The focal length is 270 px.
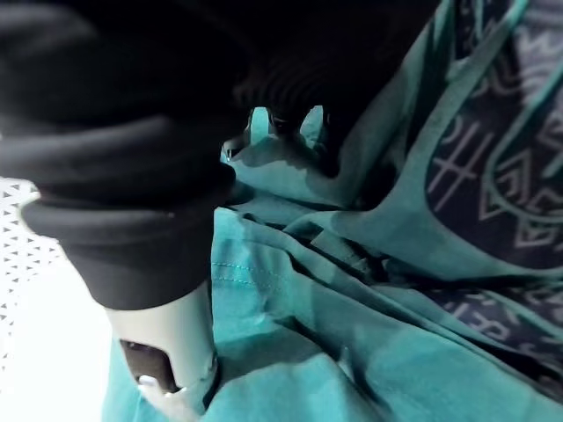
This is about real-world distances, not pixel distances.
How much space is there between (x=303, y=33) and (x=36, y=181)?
57 mm

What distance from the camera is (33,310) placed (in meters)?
0.19

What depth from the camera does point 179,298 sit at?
0.07 meters

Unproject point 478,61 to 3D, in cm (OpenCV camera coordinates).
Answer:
(5.8, -4.5, 7.4)

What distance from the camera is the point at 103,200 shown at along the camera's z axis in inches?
2.10

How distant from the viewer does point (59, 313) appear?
18.6 centimetres

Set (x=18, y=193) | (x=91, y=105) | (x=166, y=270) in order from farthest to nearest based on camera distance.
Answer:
1. (x=18, y=193)
2. (x=166, y=270)
3. (x=91, y=105)

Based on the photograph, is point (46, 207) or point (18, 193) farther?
point (18, 193)

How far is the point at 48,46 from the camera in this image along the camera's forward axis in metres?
0.03

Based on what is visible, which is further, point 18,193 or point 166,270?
point 18,193

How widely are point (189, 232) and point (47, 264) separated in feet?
0.64

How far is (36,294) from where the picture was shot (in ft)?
0.65

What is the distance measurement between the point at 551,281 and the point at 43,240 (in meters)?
0.27

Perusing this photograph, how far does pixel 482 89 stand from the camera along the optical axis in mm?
78

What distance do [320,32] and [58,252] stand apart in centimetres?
22.7

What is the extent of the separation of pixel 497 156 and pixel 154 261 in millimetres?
106

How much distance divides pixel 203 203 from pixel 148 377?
5.3cm

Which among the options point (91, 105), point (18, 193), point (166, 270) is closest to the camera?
point (91, 105)

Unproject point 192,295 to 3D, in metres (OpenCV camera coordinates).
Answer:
(-0.021, 0.019, 0.068)

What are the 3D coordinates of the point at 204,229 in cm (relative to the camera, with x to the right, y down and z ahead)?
(-1.7, 0.2, 6.6)

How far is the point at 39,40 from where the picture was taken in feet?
0.10

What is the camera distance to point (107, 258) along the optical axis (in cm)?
6.2
